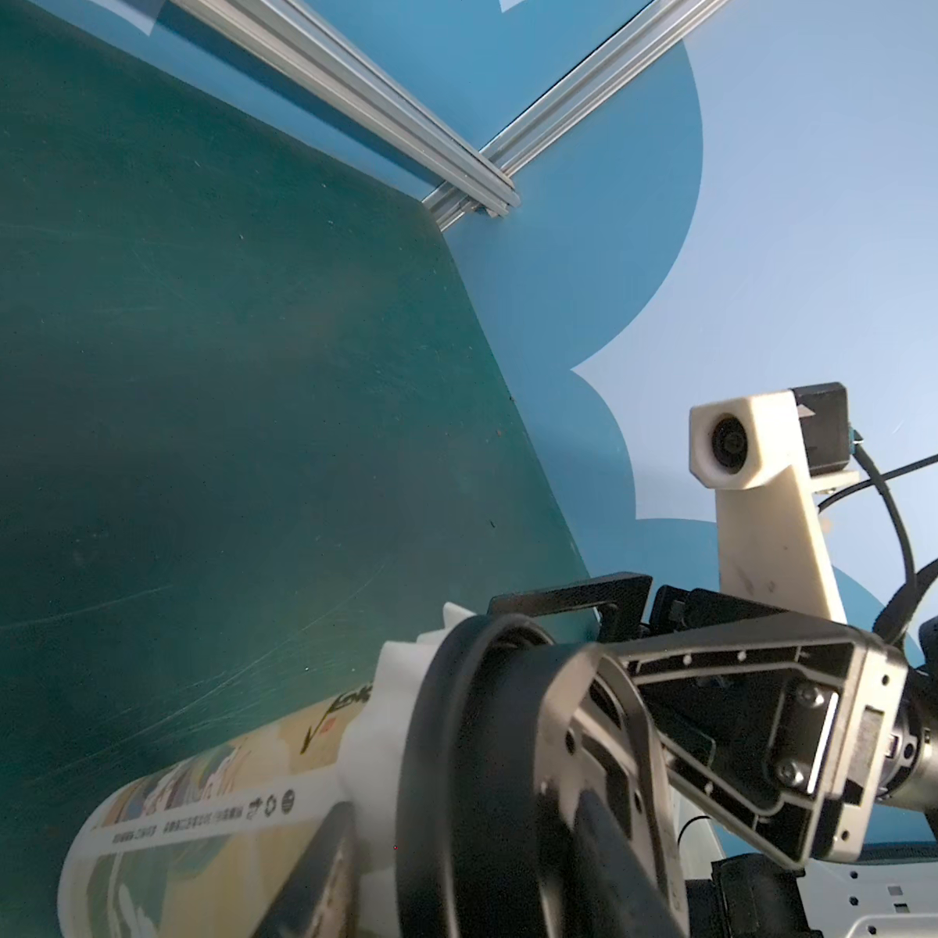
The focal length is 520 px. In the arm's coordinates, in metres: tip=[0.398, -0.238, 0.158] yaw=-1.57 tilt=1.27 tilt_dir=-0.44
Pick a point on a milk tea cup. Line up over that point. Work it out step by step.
Milk tea cup: at (209, 813)
Where the gripper would land: (467, 791)
Error right in the image ≈ -0.010 m
Error up in the image ≈ -0.002 m
Image right, in the arm's axes = (cos(yaw), sin(yaw)) = (cos(-1.57), sin(-1.57)) = (0.001, -1.000)
Image up, in the arm's axes = (-sin(yaw), cos(yaw)) = (1.000, 0.001)
Move = error right × image right + error up × image up = -0.010 × (0.001, -1.000) + (-0.002) × (1.000, 0.001) = (-0.002, 0.010) m
Goal = tip + move = (0.398, -0.238) + (-0.002, 0.010) = (0.396, -0.228) m
Length of the move = √((-0.002)² + 0.010²) = 0.010 m
Lined up before moving (within 0.02 m)? 0.010 < 0.02, so yes
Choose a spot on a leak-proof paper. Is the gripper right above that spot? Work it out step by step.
Leak-proof paper: at (397, 674)
Where the gripper would land: (467, 791)
Error right in the image ≈ -0.010 m
Error up in the image ≈ 0.018 m
Image right, in the arm's axes = (cos(yaw), sin(yaw)) = (cos(-1.57), sin(-1.57)) = (0.001, -1.000)
Image up, in the arm's axes = (-sin(yaw), cos(yaw)) = (1.000, 0.001)
Move = error right × image right + error up × image up = -0.010 × (0.001, -1.000) + 0.018 × (1.000, 0.001) = (0.018, 0.010) m
Goal = tip + move = (0.398, -0.238) + (0.018, 0.010) = (0.416, -0.228) m
Length of the move = √(0.018² + 0.010²) = 0.021 m
Lined up (within 0.02 m)? 0.021 ≥ 0.02, so no
